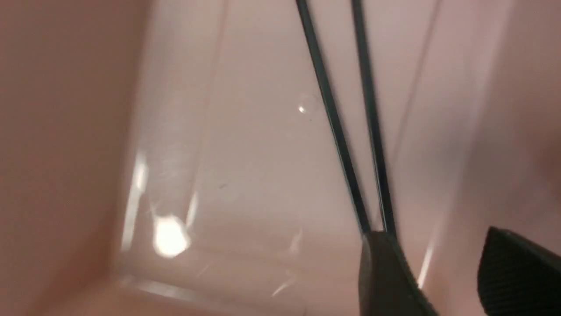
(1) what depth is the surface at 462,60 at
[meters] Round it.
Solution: Roughly 0.20 m.
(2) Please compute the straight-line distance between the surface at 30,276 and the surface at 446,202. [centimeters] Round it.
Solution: About 19 cm.
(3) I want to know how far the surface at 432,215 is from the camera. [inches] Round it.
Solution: I'd estimate 8 in.
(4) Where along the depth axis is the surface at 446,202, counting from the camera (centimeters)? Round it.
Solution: It's about 21 cm away.
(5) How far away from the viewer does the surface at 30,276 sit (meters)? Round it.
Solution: 0.16 m or so.
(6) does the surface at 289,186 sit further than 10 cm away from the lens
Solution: yes
